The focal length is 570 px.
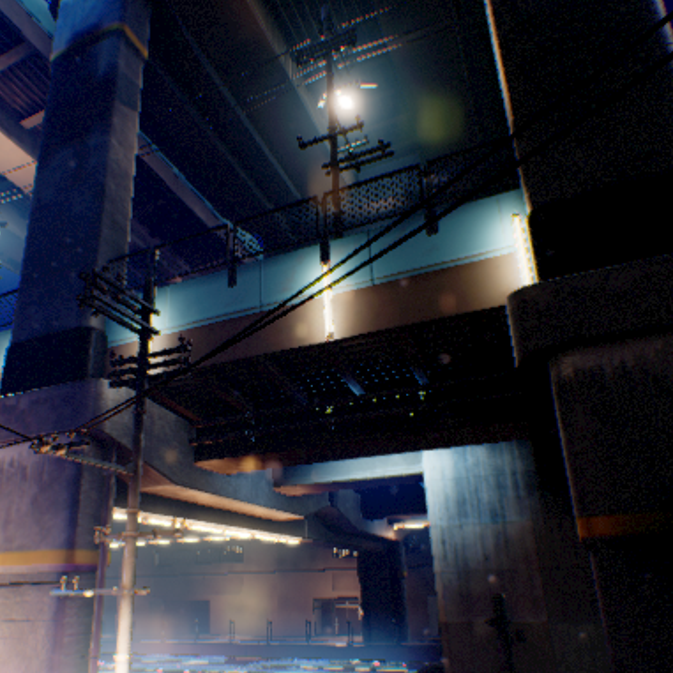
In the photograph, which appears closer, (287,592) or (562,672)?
(562,672)

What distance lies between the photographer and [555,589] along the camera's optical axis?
55.8ft

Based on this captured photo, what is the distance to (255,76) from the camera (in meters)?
24.5

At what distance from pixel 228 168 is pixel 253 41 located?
20.0 ft

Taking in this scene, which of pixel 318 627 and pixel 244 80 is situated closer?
pixel 244 80

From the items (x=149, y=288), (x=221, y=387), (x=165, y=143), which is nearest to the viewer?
(x=149, y=288)

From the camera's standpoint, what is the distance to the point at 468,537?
18.4m

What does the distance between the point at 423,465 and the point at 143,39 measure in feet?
58.3

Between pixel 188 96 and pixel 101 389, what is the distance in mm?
15680

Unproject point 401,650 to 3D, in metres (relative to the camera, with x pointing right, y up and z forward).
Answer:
(3.34, -16.46, 28.35)

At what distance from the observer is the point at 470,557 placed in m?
18.1

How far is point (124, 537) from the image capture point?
9.34 metres

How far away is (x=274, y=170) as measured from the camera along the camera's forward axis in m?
29.0

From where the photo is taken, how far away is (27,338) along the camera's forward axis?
15353 mm

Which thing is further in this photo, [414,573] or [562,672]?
[414,573]

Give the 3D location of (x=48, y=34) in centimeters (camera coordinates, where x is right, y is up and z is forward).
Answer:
(-1189, 1224, 2354)

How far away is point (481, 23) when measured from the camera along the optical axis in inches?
900

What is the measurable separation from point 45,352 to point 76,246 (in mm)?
3267

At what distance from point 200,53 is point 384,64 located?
7.98m

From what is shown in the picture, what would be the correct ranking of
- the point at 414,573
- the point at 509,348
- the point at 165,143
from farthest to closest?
the point at 414,573 → the point at 165,143 → the point at 509,348

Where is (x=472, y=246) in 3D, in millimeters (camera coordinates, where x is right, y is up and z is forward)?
(2780, 1807, 12354)

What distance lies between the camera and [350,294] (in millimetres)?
12997

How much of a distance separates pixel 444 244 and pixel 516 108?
3.05 meters
